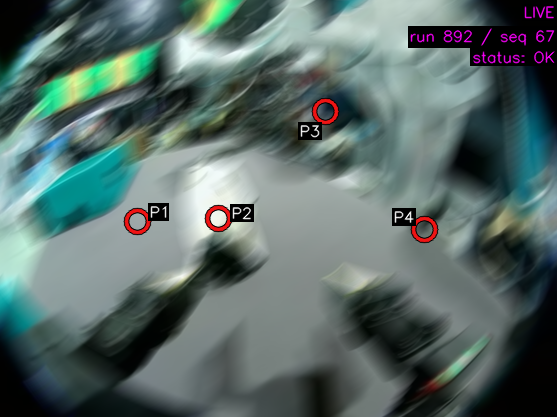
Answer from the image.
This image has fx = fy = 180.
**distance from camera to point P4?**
272 mm.

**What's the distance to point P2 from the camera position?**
178 mm.

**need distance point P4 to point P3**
4456 mm.

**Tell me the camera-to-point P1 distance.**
329 mm.

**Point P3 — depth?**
3902 mm.

